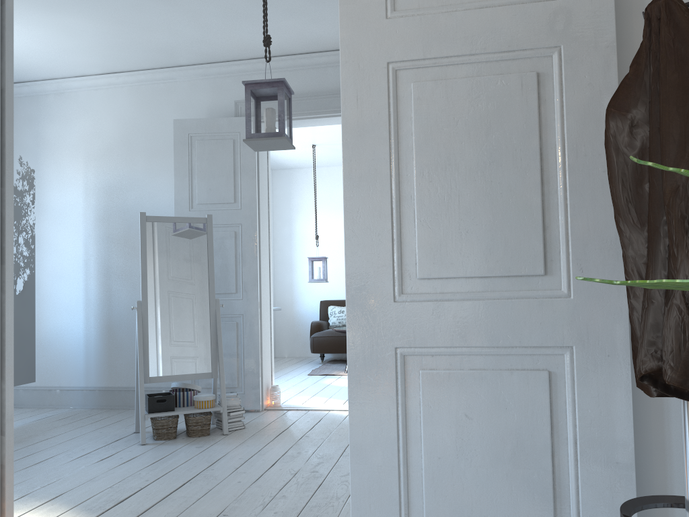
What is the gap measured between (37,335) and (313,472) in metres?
3.31

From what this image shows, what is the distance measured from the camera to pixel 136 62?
4800 mm

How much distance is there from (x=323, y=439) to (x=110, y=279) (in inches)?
97.4

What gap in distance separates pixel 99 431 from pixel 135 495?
1.55 metres

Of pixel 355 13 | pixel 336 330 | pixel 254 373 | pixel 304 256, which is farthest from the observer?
pixel 304 256

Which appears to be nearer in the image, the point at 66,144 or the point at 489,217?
the point at 489,217

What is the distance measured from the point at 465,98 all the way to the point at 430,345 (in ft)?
2.01

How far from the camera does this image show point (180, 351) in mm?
4000

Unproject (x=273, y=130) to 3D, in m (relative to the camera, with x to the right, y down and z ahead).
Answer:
(-0.37, -0.72, 3.08)

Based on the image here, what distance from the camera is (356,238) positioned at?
1.51 metres

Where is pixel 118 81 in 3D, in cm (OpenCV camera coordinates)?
(-191, -159, 504)

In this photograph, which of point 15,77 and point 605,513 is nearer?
point 605,513

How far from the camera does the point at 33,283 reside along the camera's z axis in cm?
478

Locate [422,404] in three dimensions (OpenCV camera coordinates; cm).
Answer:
(19, 33, 146)

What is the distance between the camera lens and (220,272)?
473 cm

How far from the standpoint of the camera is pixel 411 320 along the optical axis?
4.83 feet

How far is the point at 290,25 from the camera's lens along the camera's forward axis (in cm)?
422

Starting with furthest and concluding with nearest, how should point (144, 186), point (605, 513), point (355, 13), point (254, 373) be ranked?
1. point (144, 186)
2. point (254, 373)
3. point (355, 13)
4. point (605, 513)

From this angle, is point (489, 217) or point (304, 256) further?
point (304, 256)

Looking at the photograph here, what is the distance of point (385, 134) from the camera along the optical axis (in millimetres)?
1503

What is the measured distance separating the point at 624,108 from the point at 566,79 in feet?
1.16

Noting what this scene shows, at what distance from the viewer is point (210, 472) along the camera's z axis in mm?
3107

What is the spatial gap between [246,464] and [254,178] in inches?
92.5
